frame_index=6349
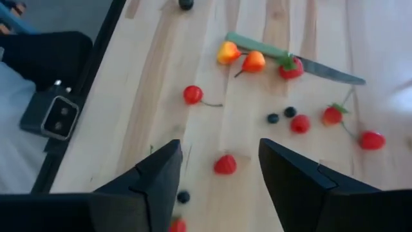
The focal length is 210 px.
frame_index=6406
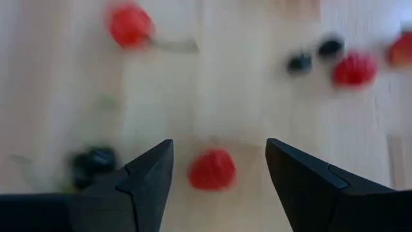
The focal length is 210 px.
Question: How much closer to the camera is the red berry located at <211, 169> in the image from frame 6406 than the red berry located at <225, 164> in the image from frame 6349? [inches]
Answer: 5.2

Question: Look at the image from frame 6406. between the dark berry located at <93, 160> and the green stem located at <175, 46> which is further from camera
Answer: green stem

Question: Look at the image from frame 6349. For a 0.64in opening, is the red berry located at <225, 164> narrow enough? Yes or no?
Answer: No

